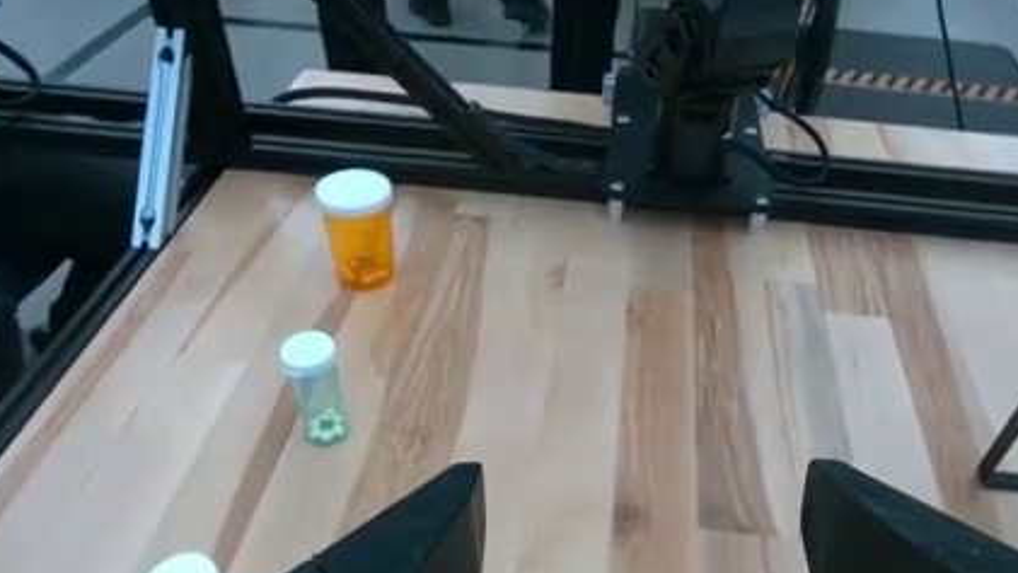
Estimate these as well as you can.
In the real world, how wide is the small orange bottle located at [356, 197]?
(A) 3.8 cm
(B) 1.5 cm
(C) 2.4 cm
(A) 3.8 cm
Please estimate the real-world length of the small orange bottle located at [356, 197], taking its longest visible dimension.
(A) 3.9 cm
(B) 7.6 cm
(B) 7.6 cm
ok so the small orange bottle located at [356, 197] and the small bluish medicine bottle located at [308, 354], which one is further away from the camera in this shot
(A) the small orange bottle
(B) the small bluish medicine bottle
(A) the small orange bottle
